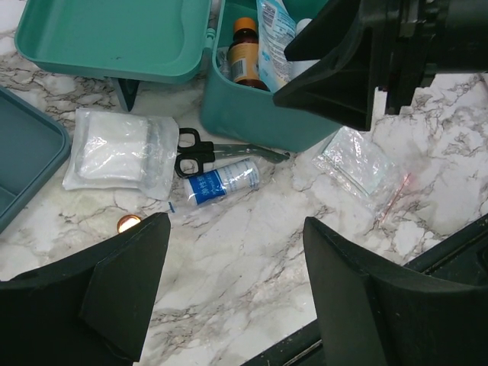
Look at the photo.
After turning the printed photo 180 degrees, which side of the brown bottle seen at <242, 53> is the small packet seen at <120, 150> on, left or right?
right
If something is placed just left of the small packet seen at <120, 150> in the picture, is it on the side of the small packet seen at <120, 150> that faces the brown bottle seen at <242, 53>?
no
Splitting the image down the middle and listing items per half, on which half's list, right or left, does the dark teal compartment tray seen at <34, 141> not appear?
right
